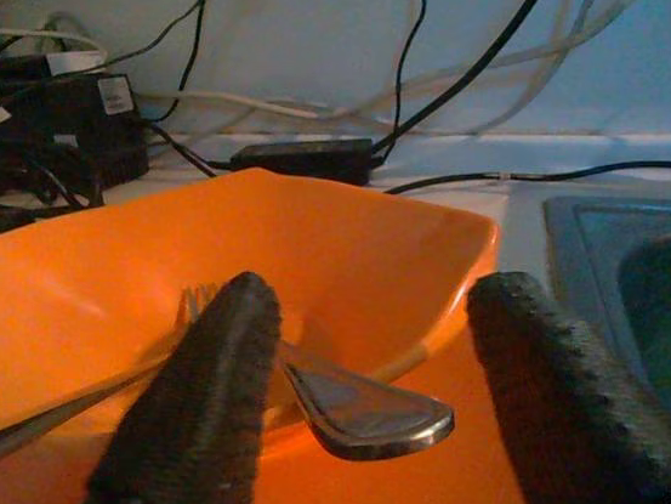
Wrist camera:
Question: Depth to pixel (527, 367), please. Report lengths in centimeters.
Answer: Its depth is about 7.6 centimeters.

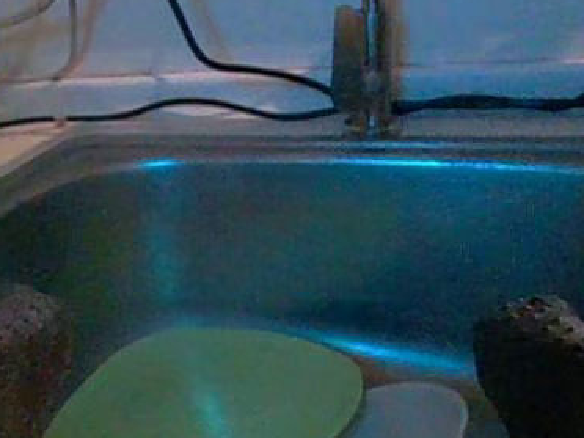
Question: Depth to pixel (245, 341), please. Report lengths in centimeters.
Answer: Its depth is about 50.5 centimeters.

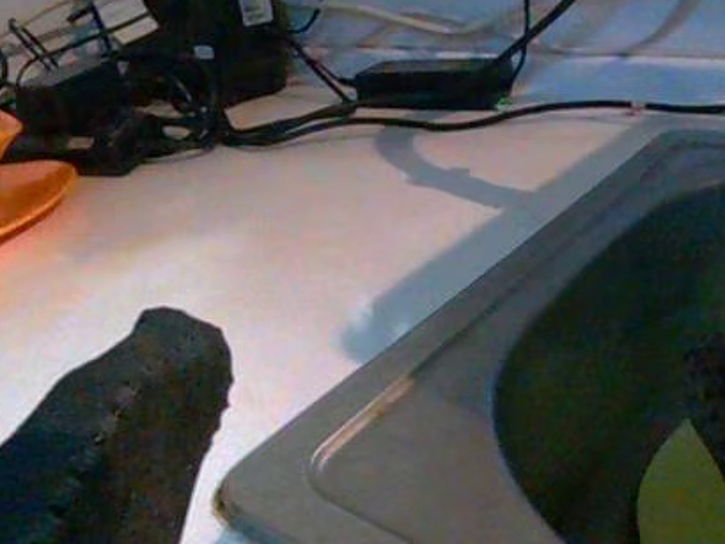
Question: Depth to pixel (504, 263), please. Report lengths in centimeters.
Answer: Its depth is about 34.1 centimeters.

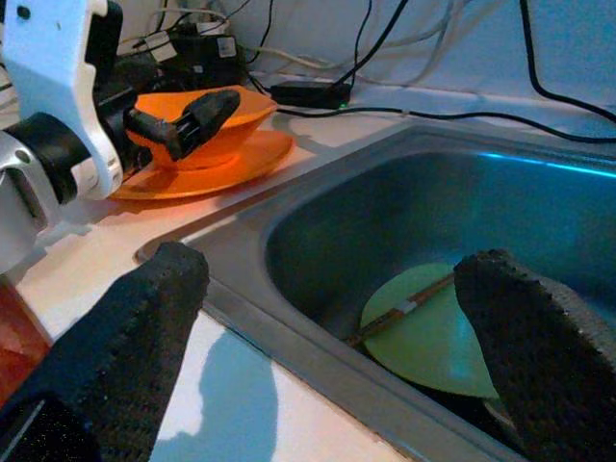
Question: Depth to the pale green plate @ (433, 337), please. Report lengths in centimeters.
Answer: Its depth is about 40.1 centimeters.

